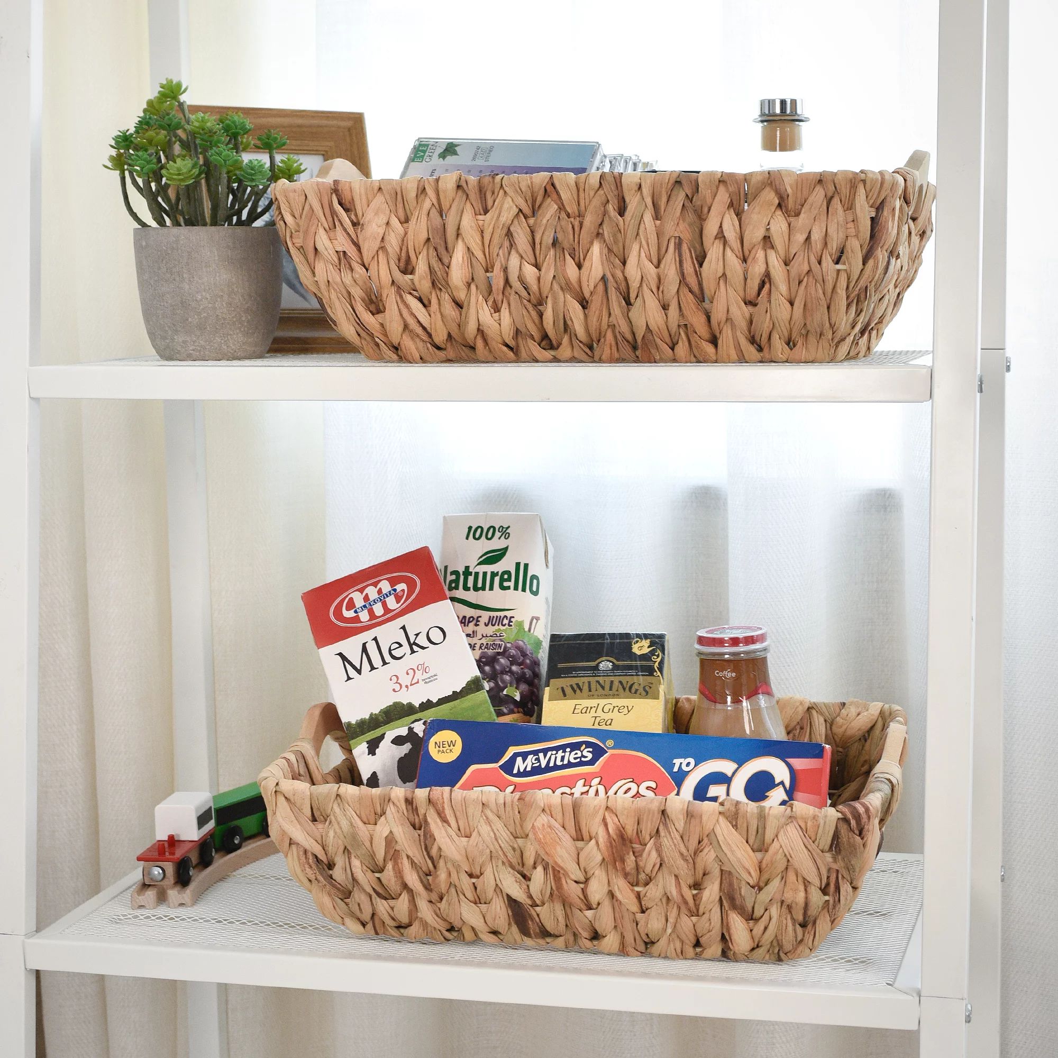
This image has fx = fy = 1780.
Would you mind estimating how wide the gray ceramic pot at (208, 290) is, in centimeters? 8.8
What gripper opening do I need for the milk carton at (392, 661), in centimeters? 9.1
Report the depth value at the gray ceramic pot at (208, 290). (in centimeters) 107.3
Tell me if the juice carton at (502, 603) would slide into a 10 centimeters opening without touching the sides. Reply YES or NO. YES
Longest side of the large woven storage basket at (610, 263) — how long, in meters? 0.348
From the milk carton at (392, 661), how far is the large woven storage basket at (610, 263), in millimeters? 292
